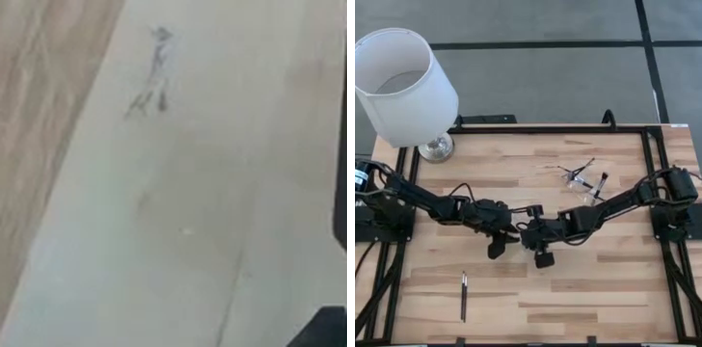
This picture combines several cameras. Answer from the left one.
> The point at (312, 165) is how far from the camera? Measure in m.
about 0.16 m
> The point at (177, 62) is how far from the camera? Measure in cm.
about 16 cm
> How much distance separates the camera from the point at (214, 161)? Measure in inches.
about 6 in
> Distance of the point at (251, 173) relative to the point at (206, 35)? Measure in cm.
about 4 cm
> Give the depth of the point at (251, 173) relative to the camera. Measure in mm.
about 154 mm
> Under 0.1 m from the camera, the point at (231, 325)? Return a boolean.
false
